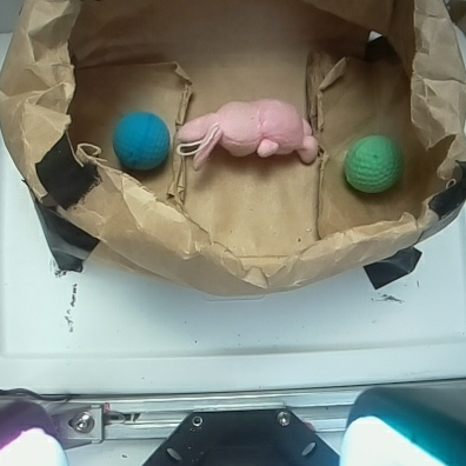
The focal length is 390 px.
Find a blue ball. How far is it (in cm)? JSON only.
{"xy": [141, 139], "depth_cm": 26.9}
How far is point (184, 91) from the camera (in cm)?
29.3
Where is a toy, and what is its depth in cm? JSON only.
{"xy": [255, 128], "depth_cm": 26.4}
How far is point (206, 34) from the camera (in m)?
0.289
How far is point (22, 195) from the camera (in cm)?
30.8
